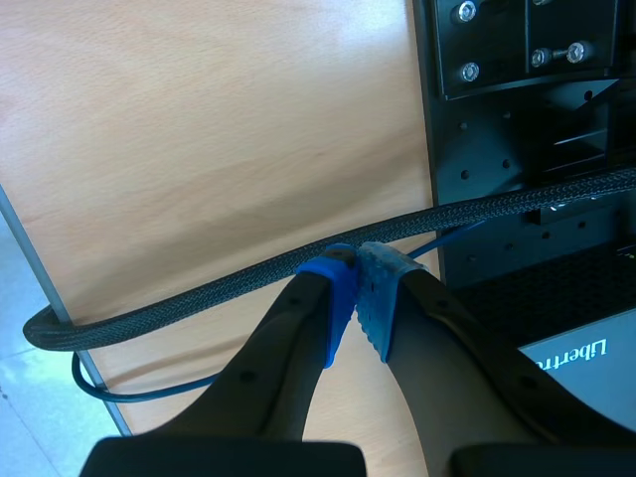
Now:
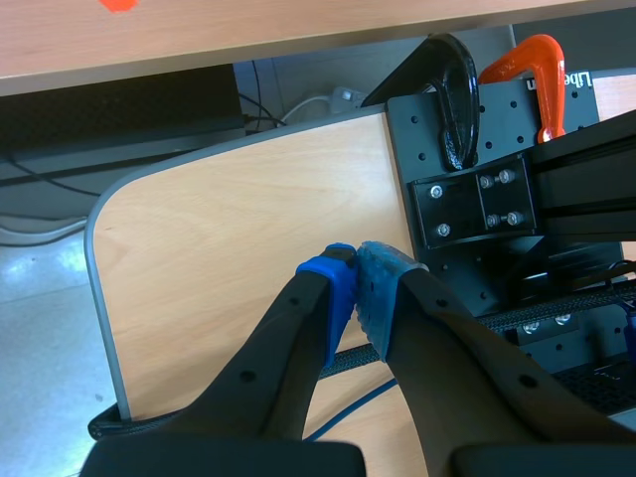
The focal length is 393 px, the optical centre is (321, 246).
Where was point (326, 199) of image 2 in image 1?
[305, 22]
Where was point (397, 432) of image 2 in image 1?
hidden
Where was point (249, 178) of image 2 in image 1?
out of view
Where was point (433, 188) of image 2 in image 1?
[463, 5]
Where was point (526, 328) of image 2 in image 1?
[552, 207]
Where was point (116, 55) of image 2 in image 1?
out of view
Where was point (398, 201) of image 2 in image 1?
[409, 27]
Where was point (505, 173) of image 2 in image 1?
out of view
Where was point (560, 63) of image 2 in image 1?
out of view
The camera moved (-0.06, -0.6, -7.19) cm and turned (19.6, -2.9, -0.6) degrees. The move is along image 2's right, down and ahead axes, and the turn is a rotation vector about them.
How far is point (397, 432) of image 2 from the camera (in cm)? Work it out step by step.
Same point in image 1: hidden, so can't triangulate
Estimated depth ≈ 31.8 cm
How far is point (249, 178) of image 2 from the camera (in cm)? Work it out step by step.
Same point in image 1: out of view, so can't triangulate
Estimated depth ≈ 29.7 cm
